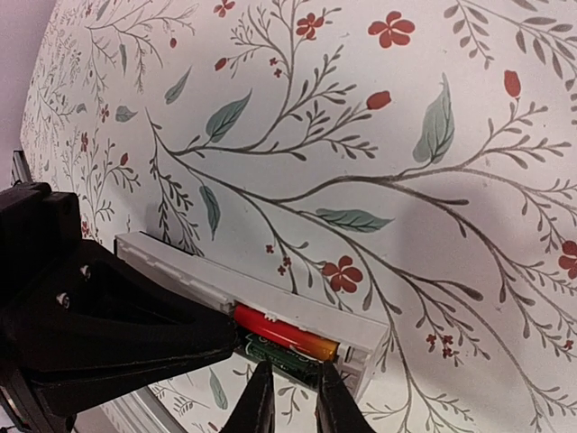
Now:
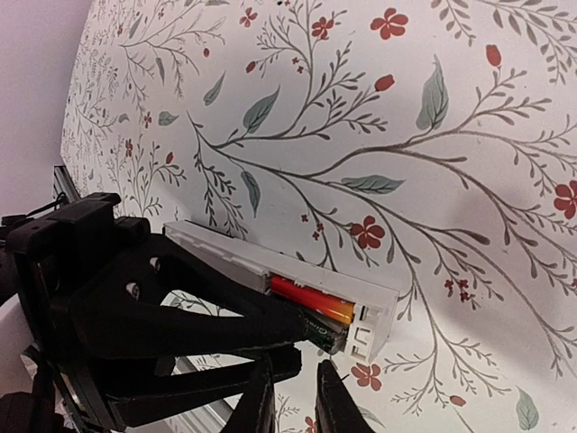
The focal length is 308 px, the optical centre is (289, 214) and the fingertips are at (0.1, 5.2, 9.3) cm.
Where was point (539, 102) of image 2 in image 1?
[557, 145]
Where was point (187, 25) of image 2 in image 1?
[156, 10]
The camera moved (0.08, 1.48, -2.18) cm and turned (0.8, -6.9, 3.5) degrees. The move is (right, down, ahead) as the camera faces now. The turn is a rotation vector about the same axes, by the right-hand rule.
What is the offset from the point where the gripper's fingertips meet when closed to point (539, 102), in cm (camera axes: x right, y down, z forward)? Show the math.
Match in image 1: (557, 145)
Lens distortion: large, but it has little effect on this depth
With the camera's turn undone = (557, 145) rotated by (-0.8, 6.9, -3.5) degrees = (623, 122)
Parallax in x = 623 − 539 = 84 px
Pixels from centre = 623 − 289 = 334 px
Depth = (focal length × move right − pixels from centre × move ahead) ÷ parallax = (308 × 0.08 − 334 × (-2.18)) ÷ 84 = (24.64 − (-728.12)) ÷ 84 = 752.76 ÷ 84 = 9.0 cm
Right of the camera ≈ 10.0 cm
Down from the camera ≈ -4.5 cm
Offset = (right, down, depth) − fingertips = (10.0, -4.5, 9.0) − (0.1, 5.2, 9.3) = (9.9, -9.7, -0.3) cm
Would the fingertips close on that exact spot? no
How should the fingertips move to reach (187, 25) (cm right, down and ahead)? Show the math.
Match in image 1: (156, 10)
Lens distortion: too large to triangulate
Estimated depth ≈ 20.2 cm
Right of the camera ≈ -8.1 cm
Down from the camera ≈ -14.8 cm
Offset = (right, down, depth) − fingertips = (-8.1, -14.8, 20.2) − (0.1, 5.2, 9.3) = (-8.2, -20.0, 10.9) cm
Would the fingertips close on that exact spot? no
